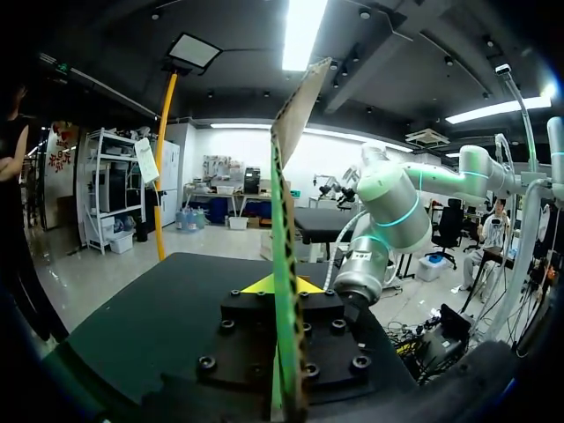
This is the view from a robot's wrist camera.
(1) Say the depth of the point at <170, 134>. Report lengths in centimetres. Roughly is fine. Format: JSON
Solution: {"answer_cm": 402}
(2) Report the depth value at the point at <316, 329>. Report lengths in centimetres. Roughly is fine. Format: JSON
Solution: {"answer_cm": 7}
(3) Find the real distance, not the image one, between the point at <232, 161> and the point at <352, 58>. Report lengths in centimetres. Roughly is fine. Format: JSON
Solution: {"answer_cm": 375}
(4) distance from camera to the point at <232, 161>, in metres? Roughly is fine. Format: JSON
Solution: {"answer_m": 4.69}
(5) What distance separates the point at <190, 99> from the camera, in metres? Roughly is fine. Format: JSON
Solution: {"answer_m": 4.08}
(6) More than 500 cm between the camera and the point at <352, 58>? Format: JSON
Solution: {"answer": false}
